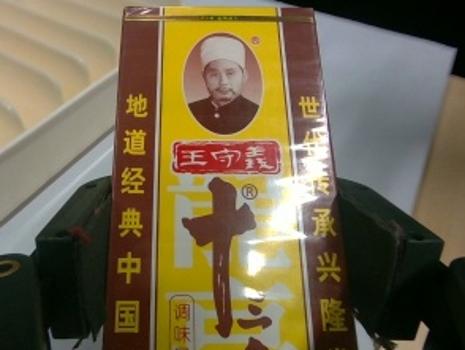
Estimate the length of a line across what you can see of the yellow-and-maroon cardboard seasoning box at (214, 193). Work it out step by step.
Real size ≈ 5.2 cm
Edge pixels: (114, 193), (336, 193)
Size in the image = 336 - 114 = 222 px
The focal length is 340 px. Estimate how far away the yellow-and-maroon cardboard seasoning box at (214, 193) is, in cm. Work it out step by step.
Depth = focal length * real size / size in the image = 340 * 5.2 / 222 = 8.0 cm
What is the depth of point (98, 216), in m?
0.073
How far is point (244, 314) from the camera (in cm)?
7.2
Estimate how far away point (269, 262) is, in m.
0.075
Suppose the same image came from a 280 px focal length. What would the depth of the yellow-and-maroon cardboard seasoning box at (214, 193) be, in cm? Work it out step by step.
Depth = focal length * real size / size in the image = 280 * 5.2 / 222 = 6.6 cm
